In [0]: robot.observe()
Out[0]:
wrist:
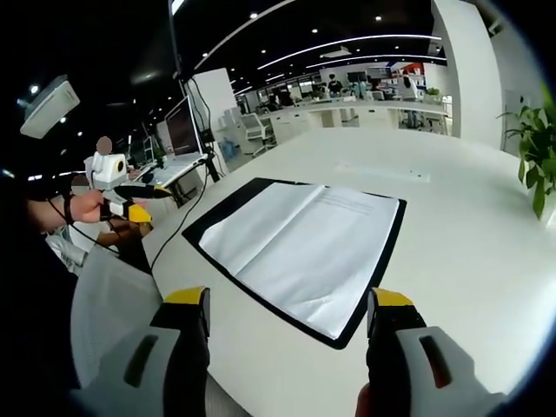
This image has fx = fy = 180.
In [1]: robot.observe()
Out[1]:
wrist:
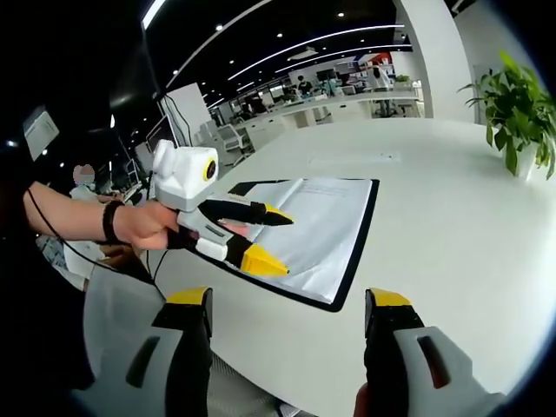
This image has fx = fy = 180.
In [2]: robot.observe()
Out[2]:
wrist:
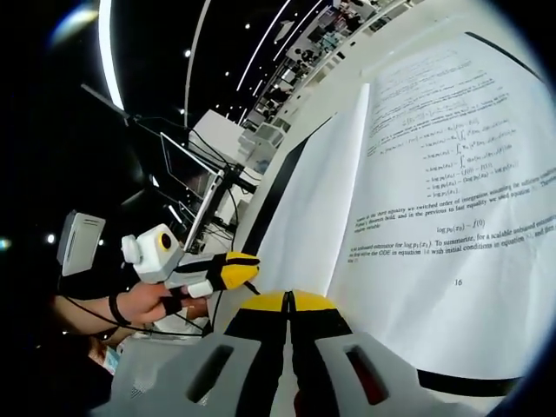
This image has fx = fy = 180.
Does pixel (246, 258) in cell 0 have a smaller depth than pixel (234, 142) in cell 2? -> Yes
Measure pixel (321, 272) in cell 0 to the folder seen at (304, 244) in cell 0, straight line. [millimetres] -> Around 66 mm
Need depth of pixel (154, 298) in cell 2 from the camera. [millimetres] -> Around 193 mm
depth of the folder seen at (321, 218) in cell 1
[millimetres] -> Around 340 mm
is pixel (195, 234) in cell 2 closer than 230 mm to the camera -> No
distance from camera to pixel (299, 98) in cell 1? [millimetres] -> Around 4567 mm
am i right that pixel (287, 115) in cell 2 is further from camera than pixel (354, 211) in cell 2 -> Yes
